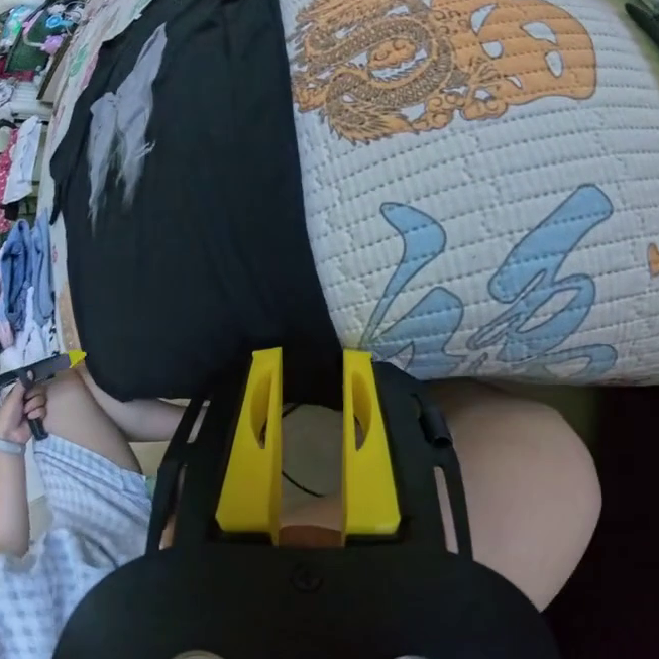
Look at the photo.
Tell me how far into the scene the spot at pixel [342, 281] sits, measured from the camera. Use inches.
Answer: Its depth is about 5.9 in.
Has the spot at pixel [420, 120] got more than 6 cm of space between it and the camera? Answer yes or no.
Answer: yes
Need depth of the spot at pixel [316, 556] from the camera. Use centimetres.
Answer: About 4.4 cm from the camera.
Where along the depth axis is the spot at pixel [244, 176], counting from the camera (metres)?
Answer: Looks like 0.171 m.
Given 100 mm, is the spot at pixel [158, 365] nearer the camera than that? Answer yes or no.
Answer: no
